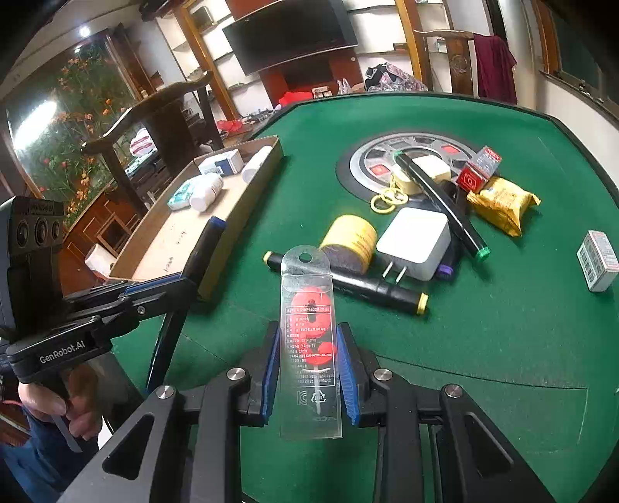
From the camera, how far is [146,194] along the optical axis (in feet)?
4.26

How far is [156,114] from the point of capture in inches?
15.72

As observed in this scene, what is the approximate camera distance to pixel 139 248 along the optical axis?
31.4 centimetres

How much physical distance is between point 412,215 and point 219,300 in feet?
0.62

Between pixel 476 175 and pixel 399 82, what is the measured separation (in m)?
1.75

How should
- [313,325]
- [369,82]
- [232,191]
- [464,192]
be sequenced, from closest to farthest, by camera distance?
[313,325], [464,192], [232,191], [369,82]

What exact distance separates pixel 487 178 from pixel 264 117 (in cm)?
258.0

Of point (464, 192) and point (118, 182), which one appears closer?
point (464, 192)

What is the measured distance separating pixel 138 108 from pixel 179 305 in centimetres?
52.3

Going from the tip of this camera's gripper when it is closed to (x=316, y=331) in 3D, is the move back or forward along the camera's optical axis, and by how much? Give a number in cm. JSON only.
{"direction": "back", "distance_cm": 2.1}

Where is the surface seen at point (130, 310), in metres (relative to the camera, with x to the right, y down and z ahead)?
(-0.099, 0.025, 0.106)

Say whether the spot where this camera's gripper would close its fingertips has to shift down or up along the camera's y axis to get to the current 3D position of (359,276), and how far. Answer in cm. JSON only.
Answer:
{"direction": "up", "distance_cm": 2.9}

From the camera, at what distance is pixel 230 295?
0.22 metres

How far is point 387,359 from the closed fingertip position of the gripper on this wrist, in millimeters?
59

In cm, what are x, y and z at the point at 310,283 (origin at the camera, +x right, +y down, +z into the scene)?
(0.2, 0.9, 12.4)

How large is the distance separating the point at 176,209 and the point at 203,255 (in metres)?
0.29

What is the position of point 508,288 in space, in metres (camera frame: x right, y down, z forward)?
(0.158, 0.018, 0.135)

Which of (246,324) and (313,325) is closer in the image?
(313,325)

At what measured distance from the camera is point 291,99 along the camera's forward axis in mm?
1956

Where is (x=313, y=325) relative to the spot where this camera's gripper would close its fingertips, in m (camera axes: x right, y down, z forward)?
(0.002, -0.009, -0.019)

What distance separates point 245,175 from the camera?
1.042 feet

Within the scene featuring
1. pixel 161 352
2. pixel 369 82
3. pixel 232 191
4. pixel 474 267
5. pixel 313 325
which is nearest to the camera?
pixel 313 325

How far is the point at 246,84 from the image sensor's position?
2.07 metres

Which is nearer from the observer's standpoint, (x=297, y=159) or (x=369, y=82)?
(x=297, y=159)

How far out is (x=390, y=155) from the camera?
288 millimetres

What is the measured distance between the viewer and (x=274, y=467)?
113 mm

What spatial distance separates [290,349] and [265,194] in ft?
0.83
